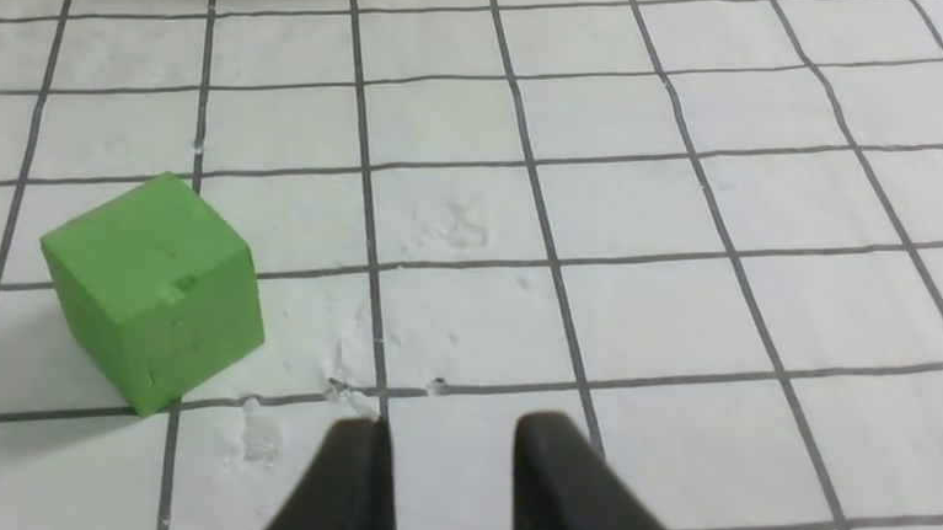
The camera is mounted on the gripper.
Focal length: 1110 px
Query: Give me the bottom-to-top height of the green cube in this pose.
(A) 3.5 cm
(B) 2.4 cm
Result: (A) 3.5 cm
